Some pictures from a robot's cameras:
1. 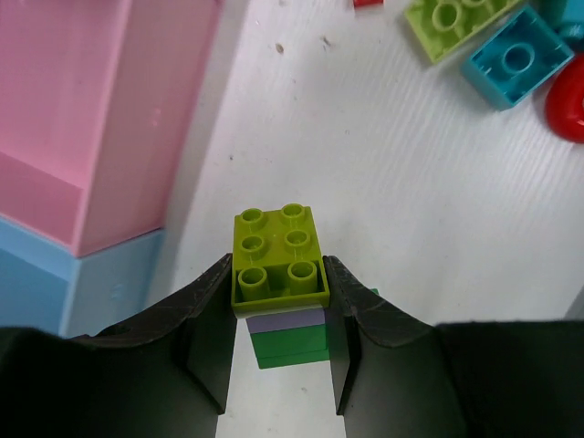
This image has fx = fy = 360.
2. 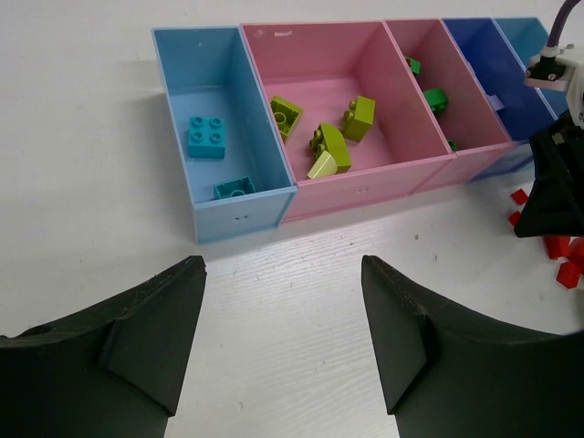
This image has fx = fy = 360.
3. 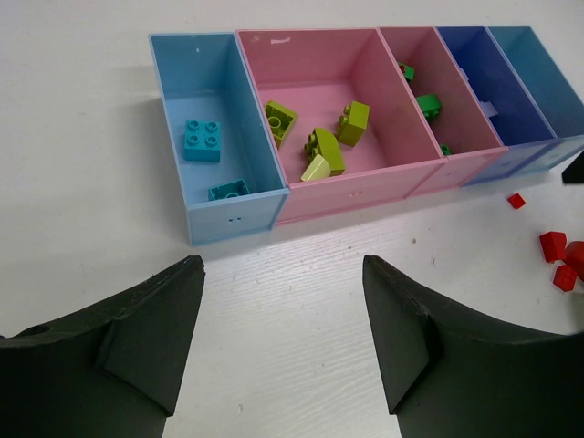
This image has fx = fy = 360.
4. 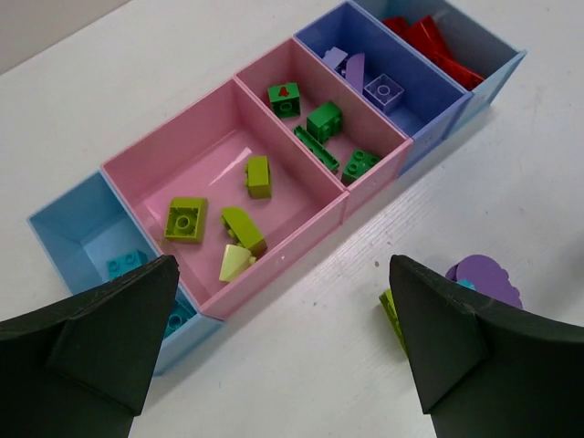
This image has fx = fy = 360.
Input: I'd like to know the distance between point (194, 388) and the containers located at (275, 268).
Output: ~128 mm
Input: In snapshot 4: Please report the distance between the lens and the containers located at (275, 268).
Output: ~311 mm
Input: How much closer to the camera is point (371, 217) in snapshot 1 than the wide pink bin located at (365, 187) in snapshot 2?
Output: 91 mm
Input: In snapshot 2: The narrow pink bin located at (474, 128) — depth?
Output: ~364 mm
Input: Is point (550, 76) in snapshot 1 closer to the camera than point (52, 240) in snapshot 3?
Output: yes
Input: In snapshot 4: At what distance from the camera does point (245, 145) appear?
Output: ~393 mm
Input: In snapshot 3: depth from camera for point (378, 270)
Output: ~123 mm
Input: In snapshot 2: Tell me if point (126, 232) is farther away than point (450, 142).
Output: no
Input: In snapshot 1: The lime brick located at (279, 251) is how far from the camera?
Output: ~126 mm
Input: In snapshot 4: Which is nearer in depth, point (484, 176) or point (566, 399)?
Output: point (566, 399)
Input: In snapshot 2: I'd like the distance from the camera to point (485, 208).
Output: ~387 mm
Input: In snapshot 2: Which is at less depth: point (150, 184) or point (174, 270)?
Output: point (174, 270)
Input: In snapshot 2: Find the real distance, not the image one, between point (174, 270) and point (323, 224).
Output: ~223 mm
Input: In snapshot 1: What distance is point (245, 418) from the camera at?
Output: ~261 mm
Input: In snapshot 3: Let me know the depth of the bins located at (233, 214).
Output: ~263 mm
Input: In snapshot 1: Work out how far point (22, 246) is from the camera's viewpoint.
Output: ~275 mm
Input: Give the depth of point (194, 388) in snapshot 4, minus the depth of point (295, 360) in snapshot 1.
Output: 164 mm
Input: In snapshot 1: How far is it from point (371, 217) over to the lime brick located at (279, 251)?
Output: ~102 mm
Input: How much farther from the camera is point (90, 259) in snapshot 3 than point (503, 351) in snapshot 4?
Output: 209 mm
